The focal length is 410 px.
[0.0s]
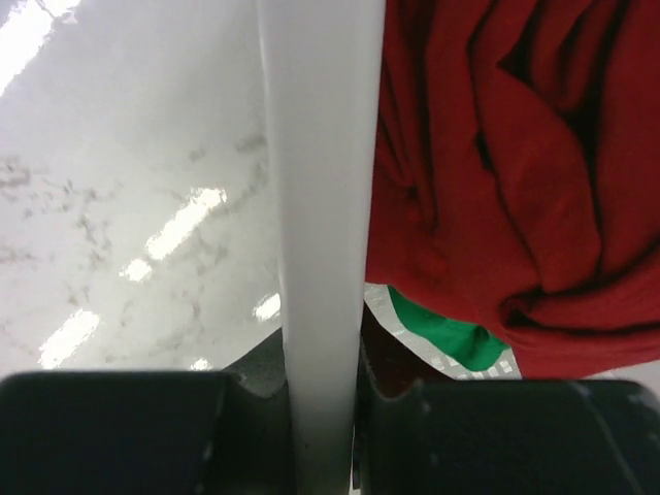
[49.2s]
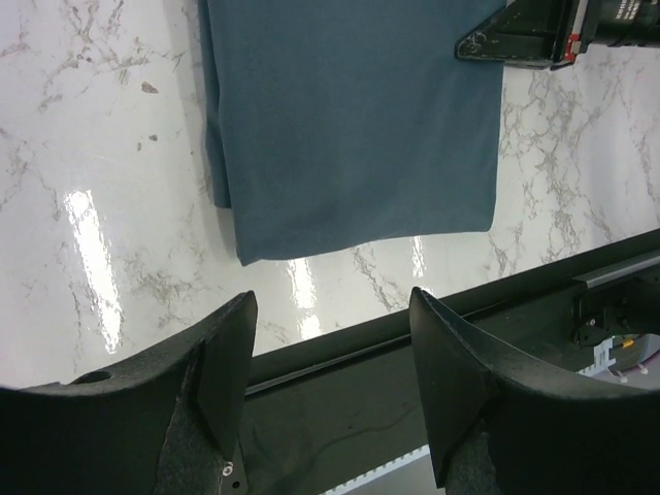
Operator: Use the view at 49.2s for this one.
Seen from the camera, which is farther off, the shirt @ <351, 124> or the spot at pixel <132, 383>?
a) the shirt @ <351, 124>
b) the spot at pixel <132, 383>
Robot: a
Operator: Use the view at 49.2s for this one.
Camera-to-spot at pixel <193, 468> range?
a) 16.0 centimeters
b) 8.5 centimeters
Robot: b
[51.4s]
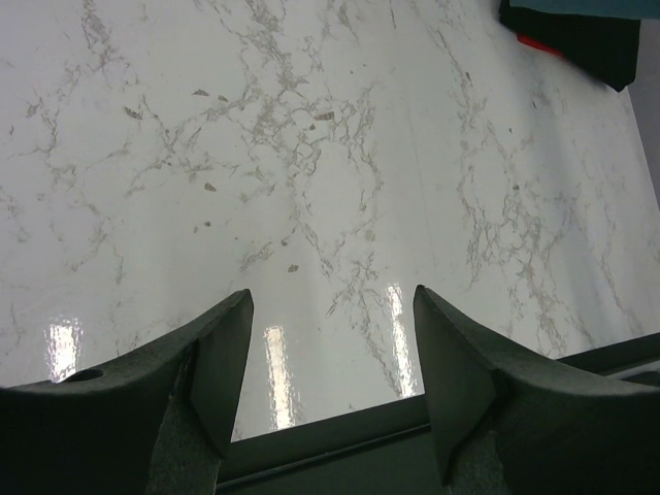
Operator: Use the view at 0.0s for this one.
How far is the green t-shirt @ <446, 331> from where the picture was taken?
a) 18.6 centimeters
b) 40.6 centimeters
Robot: a
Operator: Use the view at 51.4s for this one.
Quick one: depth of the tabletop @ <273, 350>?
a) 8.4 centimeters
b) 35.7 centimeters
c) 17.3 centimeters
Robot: b
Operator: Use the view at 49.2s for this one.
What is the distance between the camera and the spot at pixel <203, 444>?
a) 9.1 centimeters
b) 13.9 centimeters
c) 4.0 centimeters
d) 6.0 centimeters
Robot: a
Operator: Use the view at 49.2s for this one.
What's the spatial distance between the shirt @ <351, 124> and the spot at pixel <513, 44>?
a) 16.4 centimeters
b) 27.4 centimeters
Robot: a
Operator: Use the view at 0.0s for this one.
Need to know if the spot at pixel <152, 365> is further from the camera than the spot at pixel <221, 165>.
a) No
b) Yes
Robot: b
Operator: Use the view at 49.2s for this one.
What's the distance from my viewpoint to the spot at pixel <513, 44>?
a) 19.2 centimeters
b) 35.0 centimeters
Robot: b
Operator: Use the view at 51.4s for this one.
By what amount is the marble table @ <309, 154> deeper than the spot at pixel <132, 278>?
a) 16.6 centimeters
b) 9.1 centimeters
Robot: b
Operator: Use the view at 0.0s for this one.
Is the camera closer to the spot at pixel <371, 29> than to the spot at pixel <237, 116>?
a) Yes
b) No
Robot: a
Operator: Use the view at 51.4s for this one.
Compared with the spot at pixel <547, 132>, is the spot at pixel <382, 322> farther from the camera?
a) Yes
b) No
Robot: b
